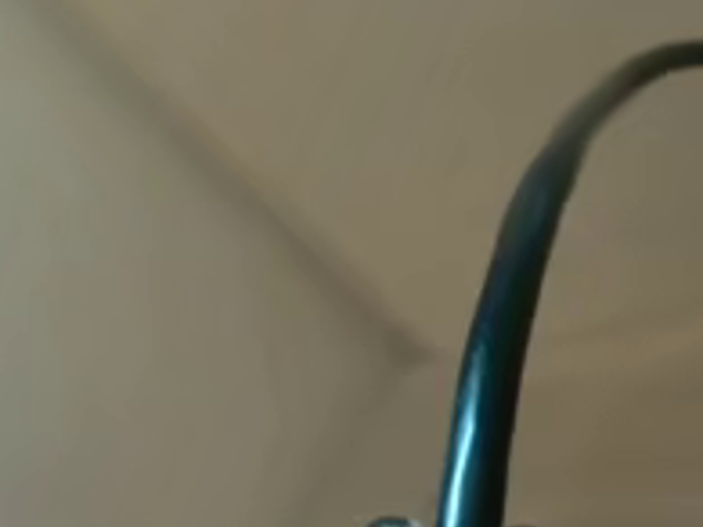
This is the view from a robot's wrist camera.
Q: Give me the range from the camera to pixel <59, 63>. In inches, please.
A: 44.3 in
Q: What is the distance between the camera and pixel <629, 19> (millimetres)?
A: 648 mm
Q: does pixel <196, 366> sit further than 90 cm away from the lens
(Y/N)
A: Y
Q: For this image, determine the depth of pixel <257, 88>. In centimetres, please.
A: 97.6 cm
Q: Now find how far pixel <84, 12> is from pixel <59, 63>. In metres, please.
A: 0.072 m
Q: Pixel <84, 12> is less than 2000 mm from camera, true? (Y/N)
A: Y
